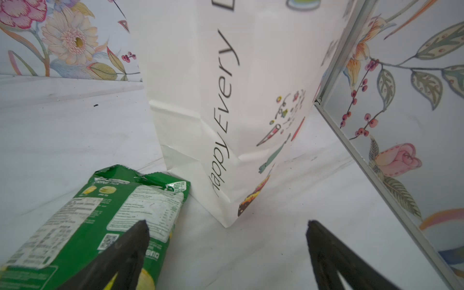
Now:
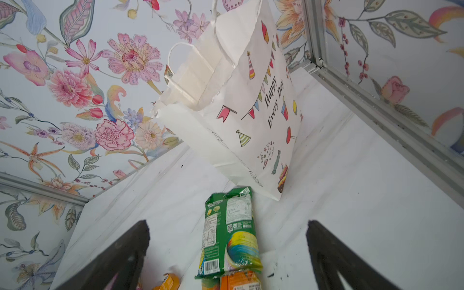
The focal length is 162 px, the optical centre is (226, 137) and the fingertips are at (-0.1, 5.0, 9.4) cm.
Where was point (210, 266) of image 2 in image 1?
out of view
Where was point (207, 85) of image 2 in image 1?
out of view
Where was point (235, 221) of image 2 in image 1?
[128, 232]
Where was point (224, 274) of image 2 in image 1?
out of view
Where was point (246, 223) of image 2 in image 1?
[151, 247]
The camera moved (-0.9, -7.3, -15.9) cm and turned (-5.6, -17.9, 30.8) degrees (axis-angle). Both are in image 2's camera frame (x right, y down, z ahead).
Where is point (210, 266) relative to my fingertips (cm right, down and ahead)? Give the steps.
Match in image 1: out of view, so can't triangulate
Depth by eye ≈ 29.9 cm
Right of the camera ≈ -2.8 cm
Down from the camera ≈ 22.4 cm
From the fingertips = (right, down, depth) - fingertips = (-2.8, 22.4, 29.9) - (-0.1, 5.0, 9.4) = (-2.7, 17.4, 20.5) cm
Would the fingertips close on that exact spot? no
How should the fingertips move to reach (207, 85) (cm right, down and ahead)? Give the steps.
Match in image 1: out of view, so can't triangulate
Depth by eye ≈ 30.2 cm
Right of the camera ≈ -3.4 cm
Down from the camera ≈ -8.9 cm
From the fingertips = (right, down, depth) - fingertips = (-3.4, -8.9, 30.2) - (-0.1, 5.0, 9.4) = (-3.3, -13.9, 20.8) cm
Would the fingertips close on that exact spot? no
